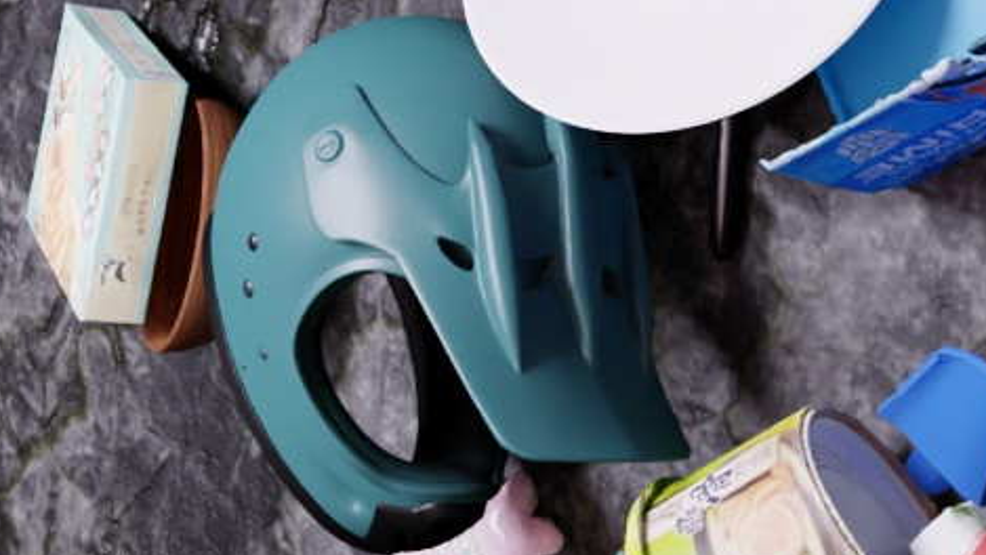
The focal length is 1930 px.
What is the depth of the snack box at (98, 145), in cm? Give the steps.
Opposite edges: (132, 19), (75, 317)
Actual span ≈ 17.9 cm
Span in the image = sqrt((132 - 75)^2 + (317 - 19)^2) = 303 px
Depth = focal length * actual span / span in the image = 1930 * 17.9 / 303 = 114.0 cm
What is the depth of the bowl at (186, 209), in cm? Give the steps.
Opposite edges: (224, 101), (173, 352)
Actual span ≈ 14.6 cm
Span in the image = sqrt((224 - 173)^2 + (352 - 101)^2) = 256 px
Depth = focal length * actual span / span in the image = 1930 * 14.6 / 256 = 110.1 cm
